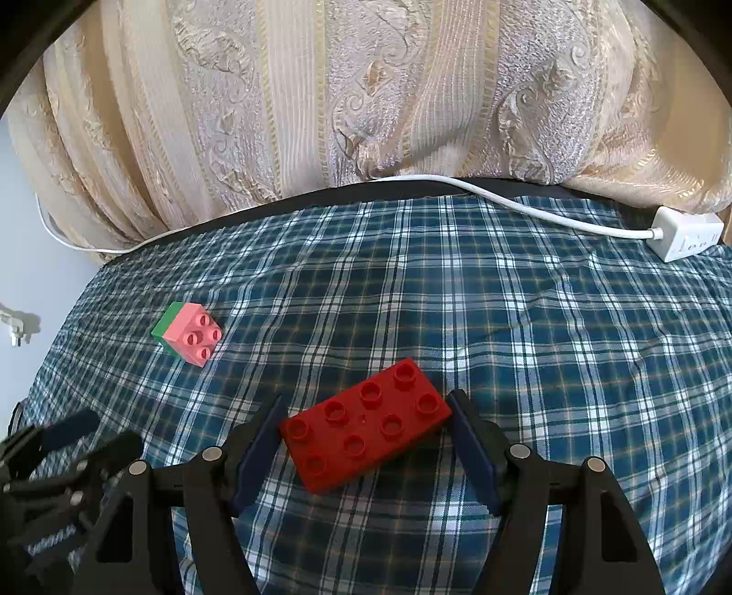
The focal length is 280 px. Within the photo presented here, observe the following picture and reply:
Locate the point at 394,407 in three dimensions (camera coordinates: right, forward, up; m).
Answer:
(0.010, 0.105, -0.033)

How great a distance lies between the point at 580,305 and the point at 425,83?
0.695 feet

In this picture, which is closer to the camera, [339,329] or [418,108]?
[339,329]

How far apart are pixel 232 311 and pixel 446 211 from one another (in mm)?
197

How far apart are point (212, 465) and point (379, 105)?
0.931 feet

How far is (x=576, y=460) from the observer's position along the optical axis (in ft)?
0.290

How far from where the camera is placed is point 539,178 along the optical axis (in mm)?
209

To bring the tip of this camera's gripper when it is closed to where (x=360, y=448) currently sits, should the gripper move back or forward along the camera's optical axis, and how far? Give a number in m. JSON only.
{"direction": "back", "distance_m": 0.033}

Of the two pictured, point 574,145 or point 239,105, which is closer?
point 574,145

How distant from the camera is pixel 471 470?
0.265 ft

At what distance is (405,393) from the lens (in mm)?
108

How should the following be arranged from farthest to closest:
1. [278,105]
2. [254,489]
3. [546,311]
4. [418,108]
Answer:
[278,105] > [418,108] > [546,311] > [254,489]

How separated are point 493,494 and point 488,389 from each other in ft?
0.217

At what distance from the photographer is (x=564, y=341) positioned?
127mm

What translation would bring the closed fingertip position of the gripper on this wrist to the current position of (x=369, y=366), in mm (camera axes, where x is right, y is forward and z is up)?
(0, 16, 13)

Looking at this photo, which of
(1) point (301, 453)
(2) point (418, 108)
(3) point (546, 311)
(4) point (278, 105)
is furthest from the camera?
(4) point (278, 105)

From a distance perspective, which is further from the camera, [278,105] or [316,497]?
[278,105]

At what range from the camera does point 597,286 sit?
0.144 metres

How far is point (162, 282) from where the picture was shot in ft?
0.872

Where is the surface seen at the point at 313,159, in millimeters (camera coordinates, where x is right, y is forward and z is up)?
(-58, 264, 174)

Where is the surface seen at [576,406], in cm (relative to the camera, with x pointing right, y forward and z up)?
(10.0, 10.4, -4.1)

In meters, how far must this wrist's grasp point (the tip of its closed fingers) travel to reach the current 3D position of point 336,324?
0.056

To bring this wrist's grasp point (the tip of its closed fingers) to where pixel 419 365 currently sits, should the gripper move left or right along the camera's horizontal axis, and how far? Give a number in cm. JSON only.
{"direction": "right", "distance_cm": 2.5}

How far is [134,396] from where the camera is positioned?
16.4 cm

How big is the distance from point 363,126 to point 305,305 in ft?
0.608

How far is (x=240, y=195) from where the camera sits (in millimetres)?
317

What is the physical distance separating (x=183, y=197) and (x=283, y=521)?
412mm
